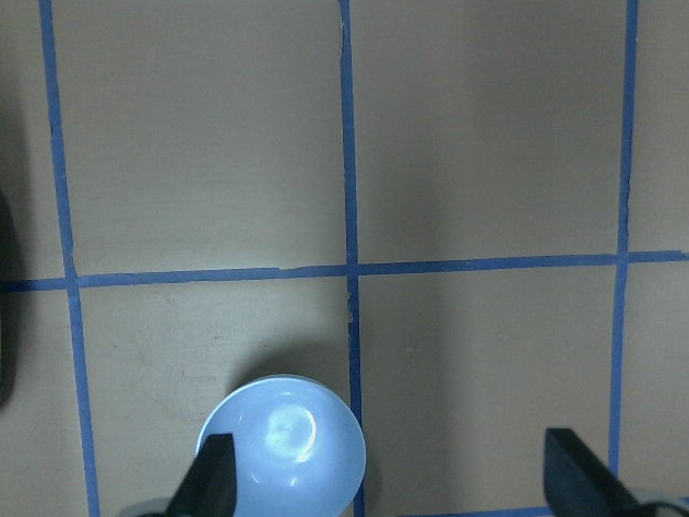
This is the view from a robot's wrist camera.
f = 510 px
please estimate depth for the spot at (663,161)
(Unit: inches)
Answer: I'd say 18.3 in.
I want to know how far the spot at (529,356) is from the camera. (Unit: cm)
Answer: 48.1 cm from the camera.
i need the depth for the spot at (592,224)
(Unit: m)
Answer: The depth is 0.469 m.
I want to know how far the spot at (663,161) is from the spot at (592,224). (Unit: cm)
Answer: That's roughly 8.8 cm.
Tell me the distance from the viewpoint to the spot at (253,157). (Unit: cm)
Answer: About 45.3 cm.
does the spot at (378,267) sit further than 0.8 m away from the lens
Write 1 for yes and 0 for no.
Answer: 0
